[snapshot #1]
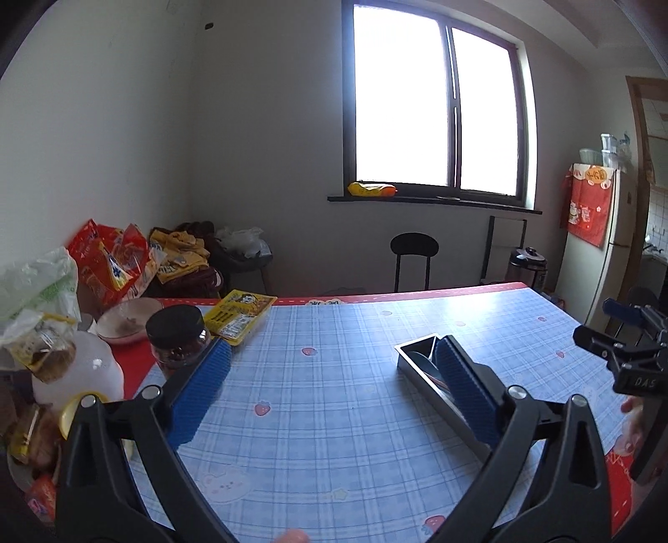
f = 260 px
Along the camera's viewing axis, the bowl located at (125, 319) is 0.477 meters out.
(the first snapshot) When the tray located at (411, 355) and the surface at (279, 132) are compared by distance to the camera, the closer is the tray located at (411, 355).
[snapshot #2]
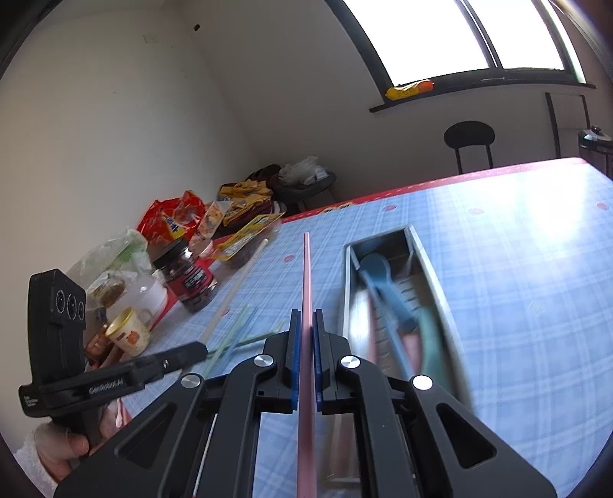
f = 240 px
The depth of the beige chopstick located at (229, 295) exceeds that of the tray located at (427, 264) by 0.227 meters.
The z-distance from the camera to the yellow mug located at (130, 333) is 0.376 meters.
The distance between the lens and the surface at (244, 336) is 0.318 meters.
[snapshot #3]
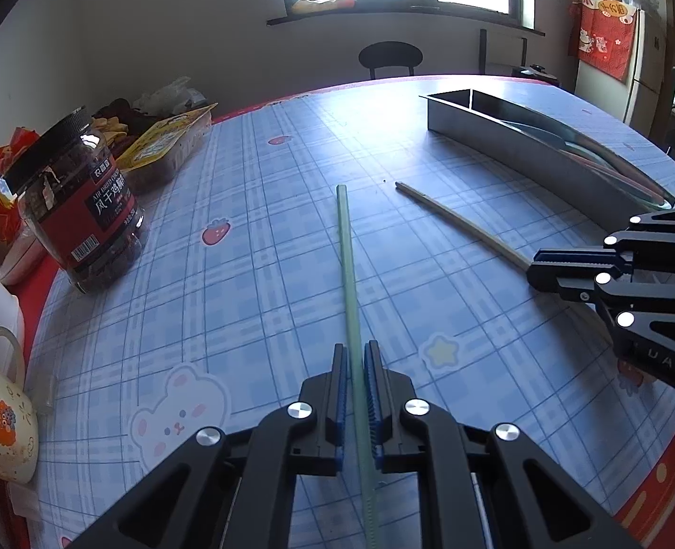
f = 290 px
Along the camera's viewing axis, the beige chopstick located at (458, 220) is 0.179 meters out.
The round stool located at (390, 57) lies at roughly 0.875 meters from the camera.
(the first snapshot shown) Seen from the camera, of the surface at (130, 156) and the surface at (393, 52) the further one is the surface at (393, 52).
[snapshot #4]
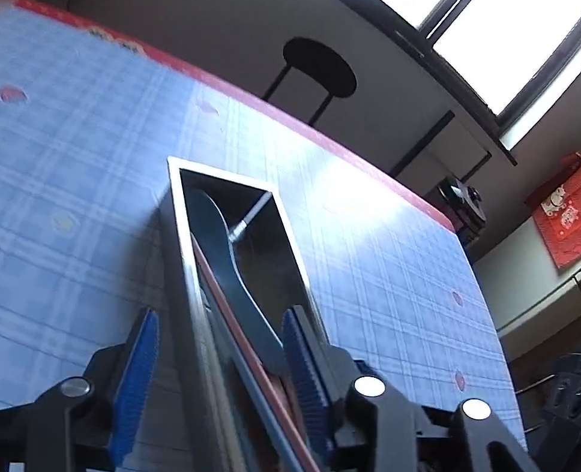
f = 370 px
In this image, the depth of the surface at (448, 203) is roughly 1.297 meters.
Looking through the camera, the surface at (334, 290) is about 0.343 meters away.
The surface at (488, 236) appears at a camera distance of 1.943 meters.
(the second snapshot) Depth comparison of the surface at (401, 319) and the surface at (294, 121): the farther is the surface at (294, 121).
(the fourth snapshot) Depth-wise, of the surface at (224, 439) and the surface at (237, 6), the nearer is the surface at (224, 439).
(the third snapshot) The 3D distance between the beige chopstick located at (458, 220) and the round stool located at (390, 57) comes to 1.063 meters.
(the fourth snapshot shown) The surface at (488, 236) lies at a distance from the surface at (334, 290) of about 1.957 meters.
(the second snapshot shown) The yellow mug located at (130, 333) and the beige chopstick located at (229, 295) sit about 0.245 meters from each other.
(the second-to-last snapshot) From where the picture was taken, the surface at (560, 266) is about 0.117 meters away.
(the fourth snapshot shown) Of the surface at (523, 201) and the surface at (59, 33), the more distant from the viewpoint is the surface at (523, 201).
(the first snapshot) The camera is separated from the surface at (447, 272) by 1.507 meters.
